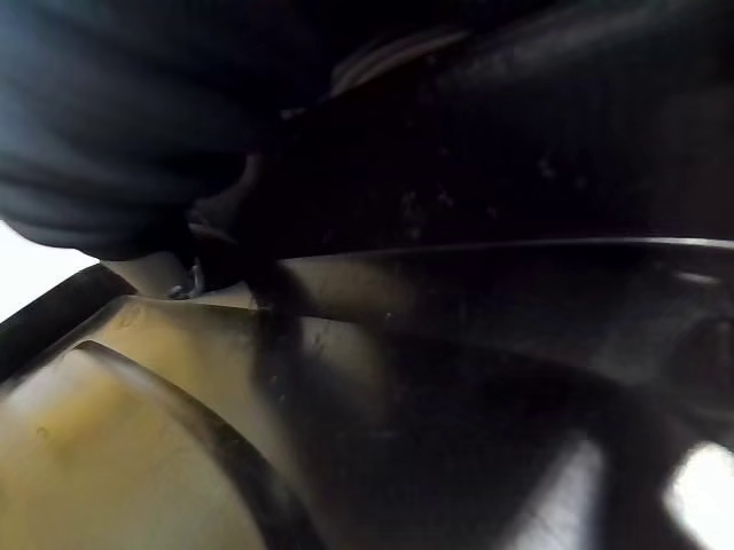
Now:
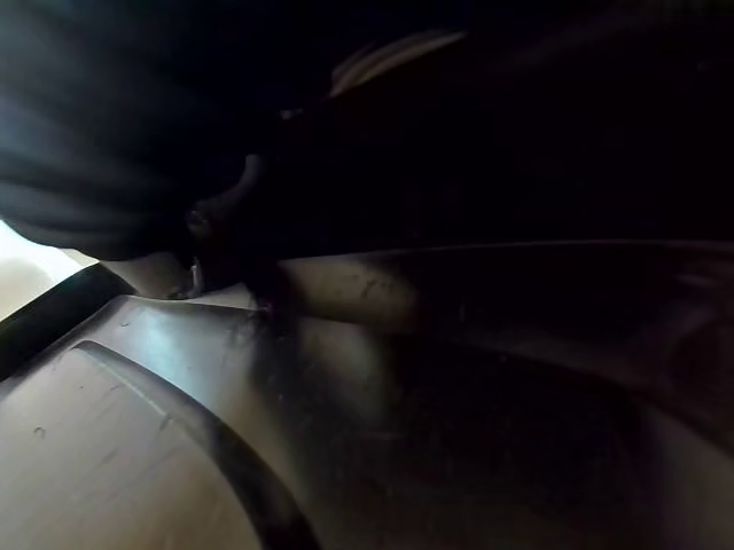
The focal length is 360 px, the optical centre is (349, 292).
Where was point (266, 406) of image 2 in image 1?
on the gripper
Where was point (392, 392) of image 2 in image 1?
on the gripper
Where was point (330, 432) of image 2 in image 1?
on the gripper
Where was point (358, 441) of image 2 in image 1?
on the gripper
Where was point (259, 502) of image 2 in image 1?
on the gripper
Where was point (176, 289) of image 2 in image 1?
on the gripper
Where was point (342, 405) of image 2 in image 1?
on the gripper
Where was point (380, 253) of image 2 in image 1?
on the gripper
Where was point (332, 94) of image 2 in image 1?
on the gripper
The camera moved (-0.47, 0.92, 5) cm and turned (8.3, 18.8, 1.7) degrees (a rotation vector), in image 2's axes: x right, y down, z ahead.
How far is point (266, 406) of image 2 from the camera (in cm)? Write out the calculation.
In image 1: it moves with the camera, so can't triangulate
Depth by eye ~ 8.6 cm
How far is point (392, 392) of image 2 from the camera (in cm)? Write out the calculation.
In image 1: it moves with the camera, so can't triangulate
Depth by eye ~ 7.4 cm
